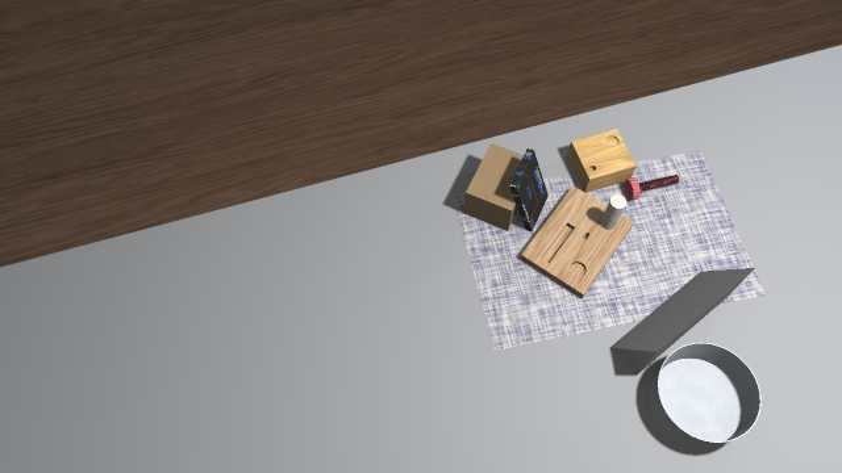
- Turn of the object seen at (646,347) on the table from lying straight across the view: 39 degrees
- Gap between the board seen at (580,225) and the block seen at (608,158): 0.007 m
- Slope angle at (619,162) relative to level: 1 degree
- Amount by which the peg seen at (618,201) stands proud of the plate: 0.055 m
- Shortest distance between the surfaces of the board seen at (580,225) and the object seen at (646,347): 0.065 m
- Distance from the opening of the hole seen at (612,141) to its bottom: 0.003 m
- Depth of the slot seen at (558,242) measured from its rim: 0.009 m
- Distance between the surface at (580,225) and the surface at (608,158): 0.097 m
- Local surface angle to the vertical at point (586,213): 90 degrees
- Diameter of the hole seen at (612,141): 0.016 m
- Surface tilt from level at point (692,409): 0 degrees
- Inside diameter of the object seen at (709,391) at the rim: 0.109 m
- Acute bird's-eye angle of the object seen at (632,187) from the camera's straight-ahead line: 76 degrees
